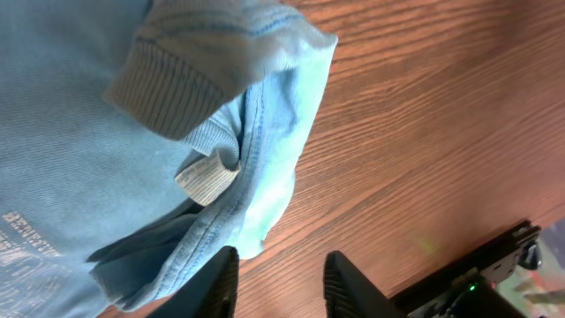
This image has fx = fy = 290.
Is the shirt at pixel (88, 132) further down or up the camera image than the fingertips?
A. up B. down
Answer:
A. up
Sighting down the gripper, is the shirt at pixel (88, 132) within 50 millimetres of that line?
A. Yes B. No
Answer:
B. No
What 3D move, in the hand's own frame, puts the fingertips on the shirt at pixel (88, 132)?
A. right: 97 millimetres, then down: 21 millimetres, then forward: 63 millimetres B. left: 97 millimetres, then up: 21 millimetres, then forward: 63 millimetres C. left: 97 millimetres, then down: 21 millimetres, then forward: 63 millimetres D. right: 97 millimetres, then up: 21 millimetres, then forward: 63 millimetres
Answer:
B. left: 97 millimetres, then up: 21 millimetres, then forward: 63 millimetres
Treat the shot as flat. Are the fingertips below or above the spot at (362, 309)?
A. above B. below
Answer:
A. above
